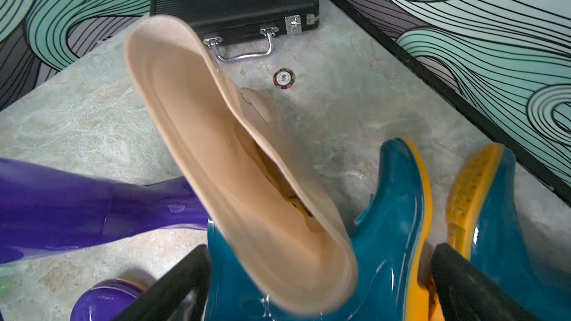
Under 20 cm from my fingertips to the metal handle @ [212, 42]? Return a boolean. false
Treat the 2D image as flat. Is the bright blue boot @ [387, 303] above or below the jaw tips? below
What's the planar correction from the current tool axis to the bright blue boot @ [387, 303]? 3.2 in right, 7.9 in down
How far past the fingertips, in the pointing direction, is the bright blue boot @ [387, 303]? 3.5 in
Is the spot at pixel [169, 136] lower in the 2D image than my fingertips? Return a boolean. false
